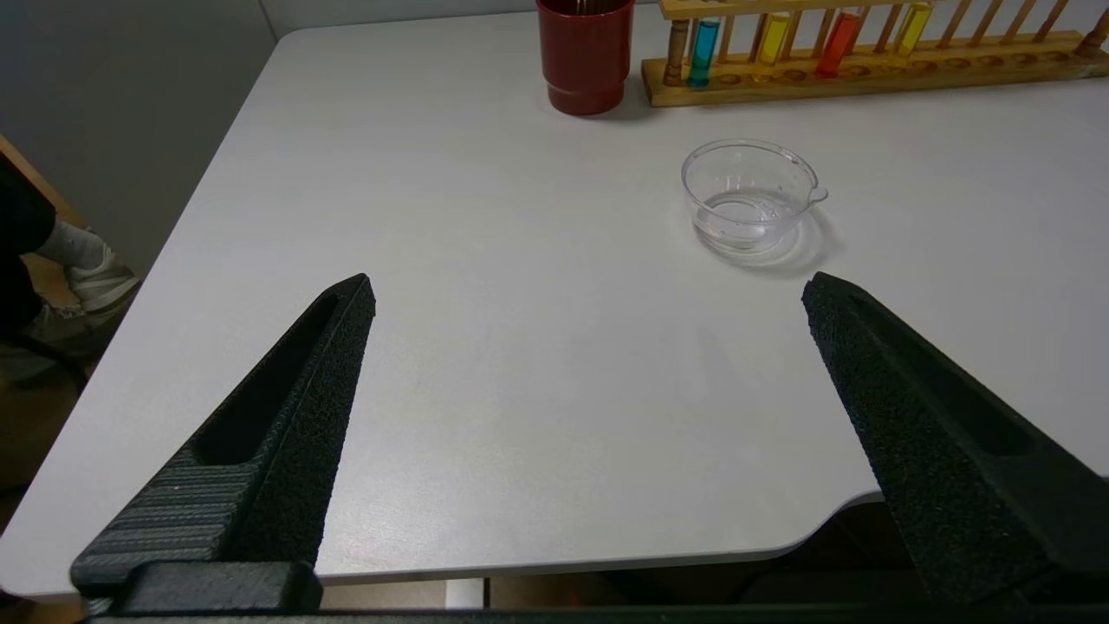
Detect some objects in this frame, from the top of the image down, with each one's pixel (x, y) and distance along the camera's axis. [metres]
- test tube: [846, 24], 0.460 m
- test tube: [774, 33], 0.473 m
- wooden test tube rack: [1030, 50], 0.490 m
- test tube: [702, 55], 0.477 m
- dark red cup: [586, 58], 0.453 m
- clear plastic cup: [742, 196], 0.414 m

